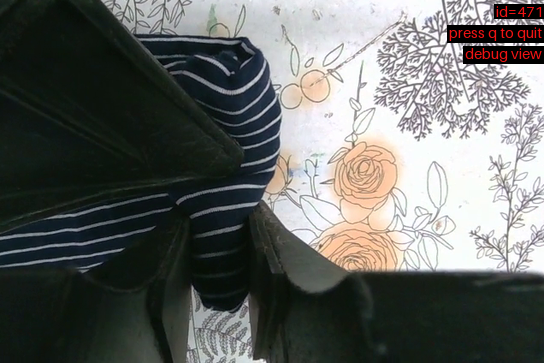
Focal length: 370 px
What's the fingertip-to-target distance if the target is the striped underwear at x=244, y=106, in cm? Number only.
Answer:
4.9
